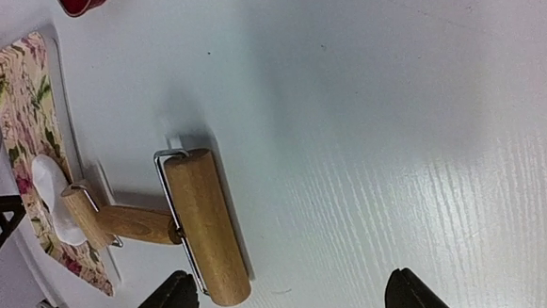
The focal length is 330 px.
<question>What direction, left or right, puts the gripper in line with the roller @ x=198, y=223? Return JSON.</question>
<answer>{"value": "left"}</answer>
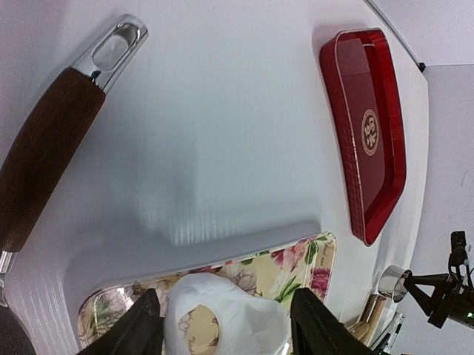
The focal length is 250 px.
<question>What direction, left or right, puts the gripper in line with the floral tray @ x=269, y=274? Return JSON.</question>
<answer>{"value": "right"}</answer>
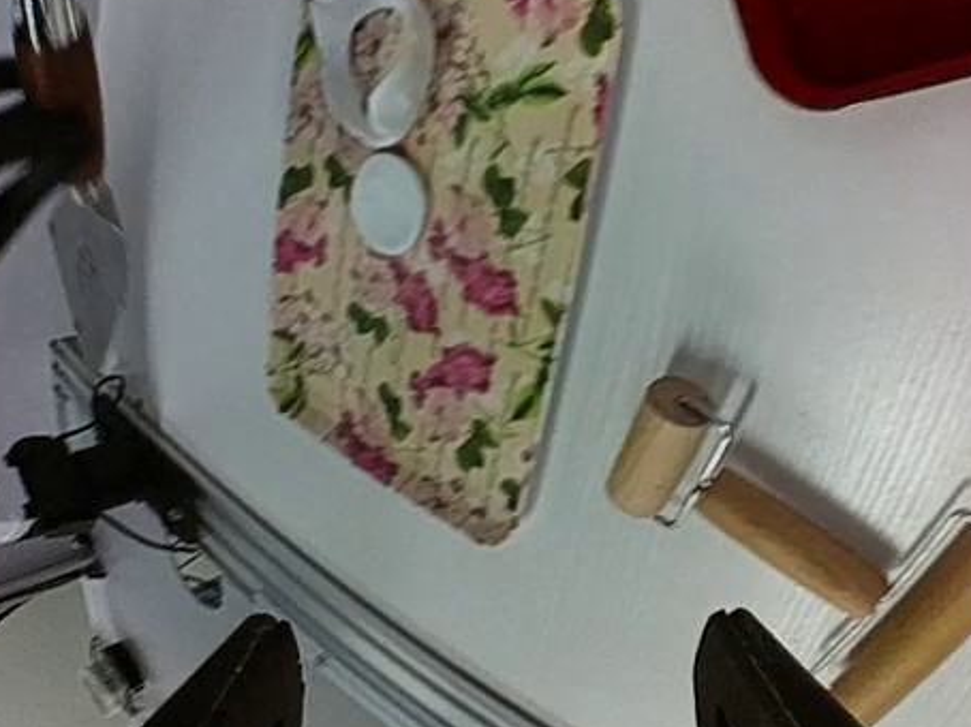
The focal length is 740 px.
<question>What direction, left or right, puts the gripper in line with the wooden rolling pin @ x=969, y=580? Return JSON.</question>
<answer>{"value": "right"}</answer>
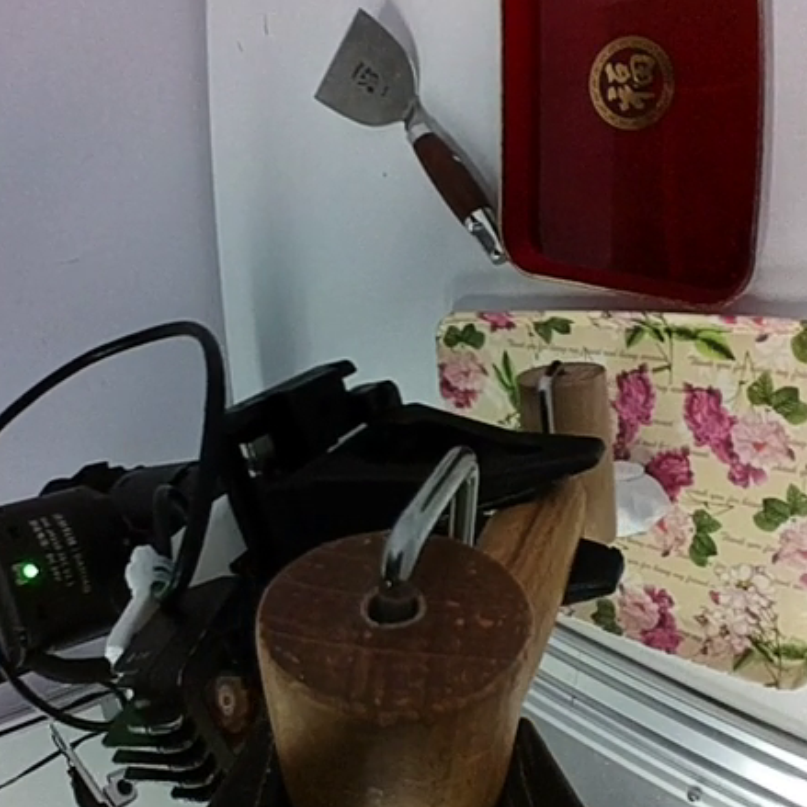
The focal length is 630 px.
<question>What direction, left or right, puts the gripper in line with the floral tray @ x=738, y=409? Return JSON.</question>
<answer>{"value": "right"}</answer>
